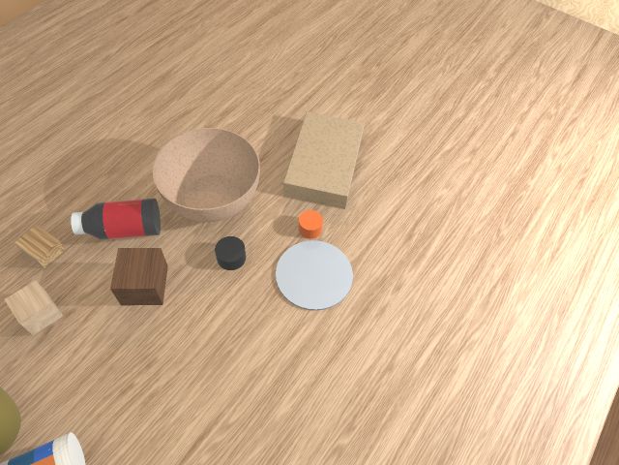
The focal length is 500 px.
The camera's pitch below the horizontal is 57 deg.
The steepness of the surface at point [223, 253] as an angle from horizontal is 1 deg.
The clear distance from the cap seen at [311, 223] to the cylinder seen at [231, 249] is 8 centimetres.
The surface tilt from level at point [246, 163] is 66 deg.
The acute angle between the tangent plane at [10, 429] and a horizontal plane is 83 deg.
